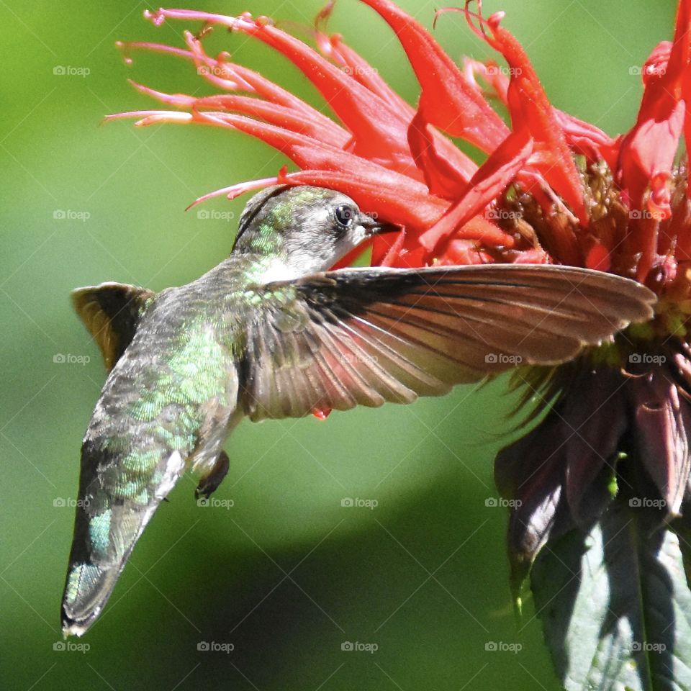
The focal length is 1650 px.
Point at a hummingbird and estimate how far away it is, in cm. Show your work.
Pixel: (294, 354)
Edges: (83, 445), (631, 281)
Size in pixels = √((631 - 83)² + (445 - 281)²) = 572 px
Real size ≈ 5.5 cm
Distance from the camera = focal length · real size / size in pixels = 1650 · 5.5 / 572 = 15.9 cm
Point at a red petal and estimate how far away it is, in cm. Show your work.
Pixel: (331, 85)
Edges: (160, 9), (415, 169)
Size in pixels = √((415 - 160)² + (169 - 9)²) = 301 px
Real size ≈ 3.1 cm
Distance from the camera = focal length · real size / size in pixels = 1650 · 3.1 / 301 = 17.0 cm
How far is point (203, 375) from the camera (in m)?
0.160
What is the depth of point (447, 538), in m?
0.192
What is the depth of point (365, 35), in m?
0.203
